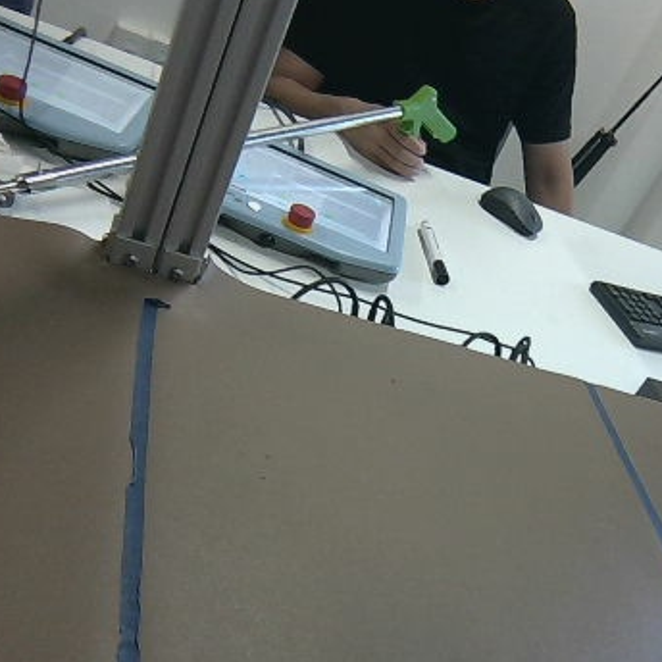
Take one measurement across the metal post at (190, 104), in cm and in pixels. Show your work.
Physical size: about 5.9 cm
Edge pixels: (156, 92), (249, 124)
Apparent size = sqrt((249 - 156)^2 + (124 - 92)^2) = 98 px
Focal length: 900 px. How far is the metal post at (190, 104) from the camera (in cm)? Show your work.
Distance = focal length * physical size / apparent size = 900 * 5.9 / 98 = 54.2 cm
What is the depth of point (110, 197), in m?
0.898
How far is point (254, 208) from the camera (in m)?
0.963
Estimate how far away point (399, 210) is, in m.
1.124
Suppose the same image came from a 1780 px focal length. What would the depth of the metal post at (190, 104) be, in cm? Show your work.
Distance = focal length * physical size / apparent size = 1780 * 5.9 / 98 = 107.2 cm
